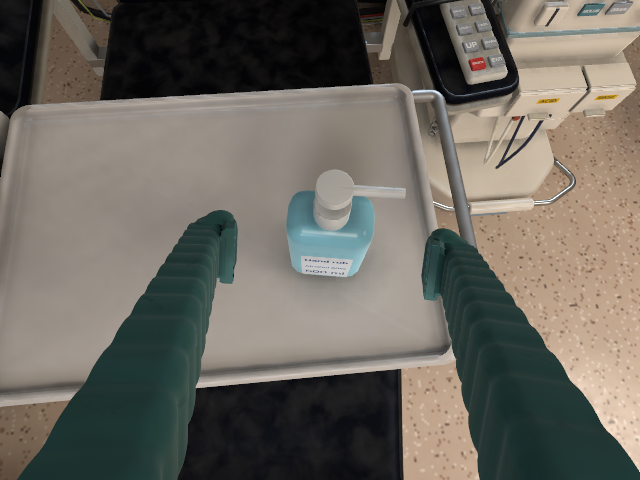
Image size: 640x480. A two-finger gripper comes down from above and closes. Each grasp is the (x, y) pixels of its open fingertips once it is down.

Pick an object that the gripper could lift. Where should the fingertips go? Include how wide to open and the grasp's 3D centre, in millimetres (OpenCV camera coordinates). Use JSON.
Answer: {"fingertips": [[346, 164], [347, 244]], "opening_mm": 67, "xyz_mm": [21, -29, 316]}

